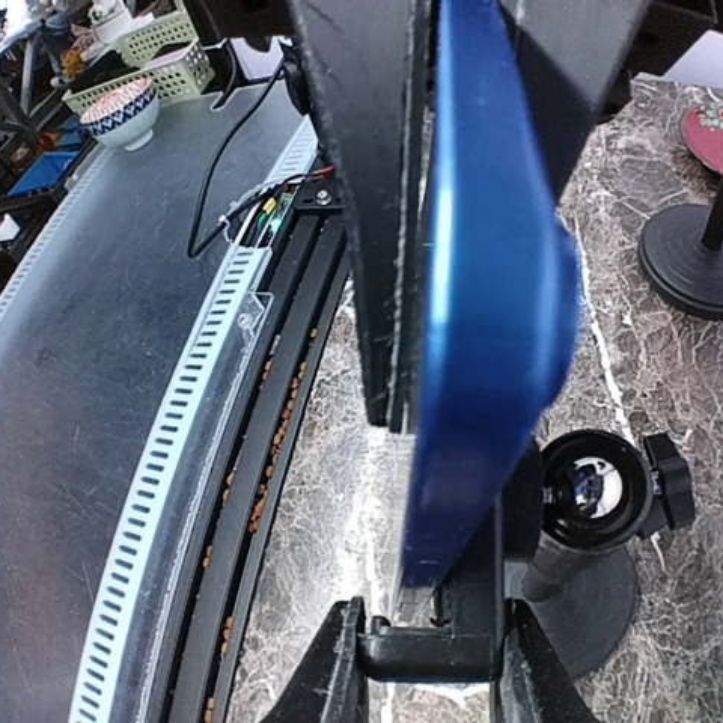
For alignment with the clamp stand at pixel (704, 259), is a rightward move of the end effector required?
(A) Yes
(B) No
A
Compute the distance along the gripper's forward axis from the finger tips to the clamp stand at pixel (704, 259).
(A) 14.5 centimetres
(B) 7.4 centimetres
(C) 28.5 centimetres
C
